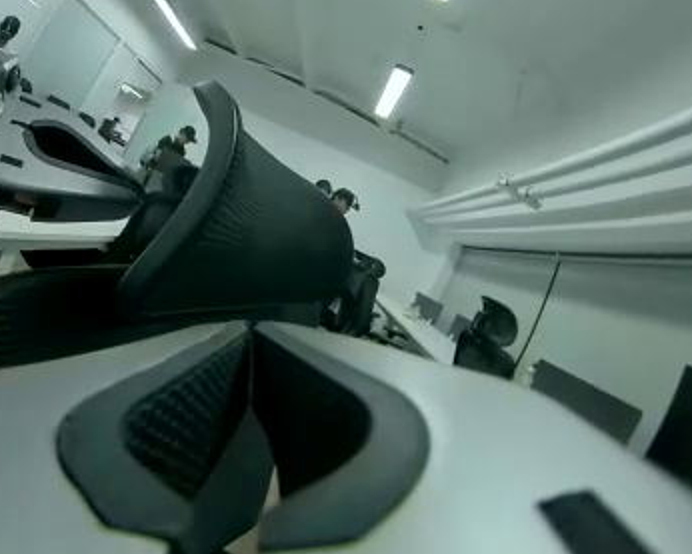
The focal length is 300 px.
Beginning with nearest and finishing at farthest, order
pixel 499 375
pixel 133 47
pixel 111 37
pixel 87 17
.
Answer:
1. pixel 499 375
2. pixel 87 17
3. pixel 111 37
4. pixel 133 47

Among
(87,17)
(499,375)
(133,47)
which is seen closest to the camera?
(499,375)

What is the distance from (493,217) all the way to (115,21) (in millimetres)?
5168

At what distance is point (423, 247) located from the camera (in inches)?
191.44

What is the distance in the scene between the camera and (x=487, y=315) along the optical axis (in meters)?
1.493

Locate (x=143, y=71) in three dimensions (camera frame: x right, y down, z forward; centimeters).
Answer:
(-309.6, -317.4, 325.5)

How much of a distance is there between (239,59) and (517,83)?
4348mm

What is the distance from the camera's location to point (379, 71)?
3409 millimetres

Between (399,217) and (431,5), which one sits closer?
(431,5)

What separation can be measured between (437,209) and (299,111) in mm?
2649

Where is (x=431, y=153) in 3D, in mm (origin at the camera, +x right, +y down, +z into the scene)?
(1459, -1905, 4774)

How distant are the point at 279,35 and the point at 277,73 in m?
1.030

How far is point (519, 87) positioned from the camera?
8.405ft

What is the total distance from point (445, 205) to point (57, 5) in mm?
5021

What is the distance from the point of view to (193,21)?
3.350m

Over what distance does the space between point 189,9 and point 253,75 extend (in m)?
1.613

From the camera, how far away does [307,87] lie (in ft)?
14.167

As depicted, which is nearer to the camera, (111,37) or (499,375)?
(499,375)

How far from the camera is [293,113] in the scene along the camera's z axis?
4364 millimetres

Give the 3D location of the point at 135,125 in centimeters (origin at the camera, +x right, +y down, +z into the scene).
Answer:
(-360.6, -252.6, 390.4)

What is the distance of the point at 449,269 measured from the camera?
4.122m

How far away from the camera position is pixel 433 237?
4835 millimetres
